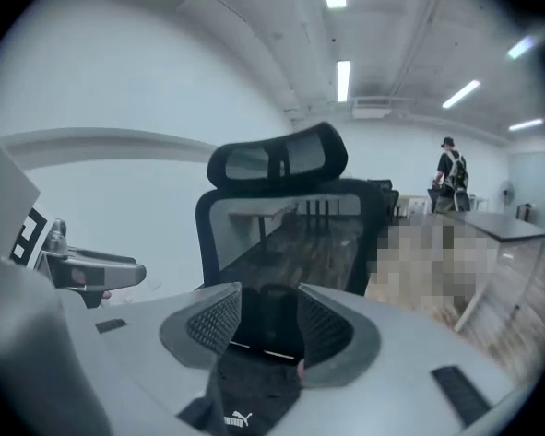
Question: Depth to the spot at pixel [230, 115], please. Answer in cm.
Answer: Somewhere near 140.8 centimetres.

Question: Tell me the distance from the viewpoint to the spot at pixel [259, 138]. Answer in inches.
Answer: I'd say 80.2 inches.

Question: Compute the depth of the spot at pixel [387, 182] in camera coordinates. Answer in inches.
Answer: It's roughly 54.3 inches from the lens.

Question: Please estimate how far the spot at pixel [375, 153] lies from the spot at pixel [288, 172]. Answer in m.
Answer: The distance is about 4.118 metres.

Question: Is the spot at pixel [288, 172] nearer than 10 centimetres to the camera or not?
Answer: no

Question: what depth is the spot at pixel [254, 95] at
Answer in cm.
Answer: I'd say 184.7 centimetres.

